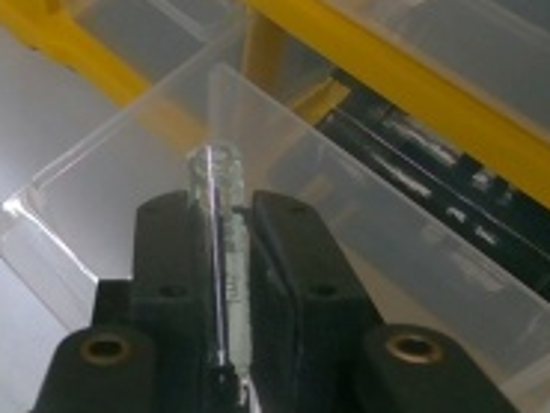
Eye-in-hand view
Which is nearer in depth, the spot at [379, 182] or the spot at [19, 102]?
The spot at [379, 182]
Estimate depth: the spot at [40, 90]. Report lengths in cm.
29.4 cm
Camera distance of the spot at [63, 37] (cm)?
28.2 cm
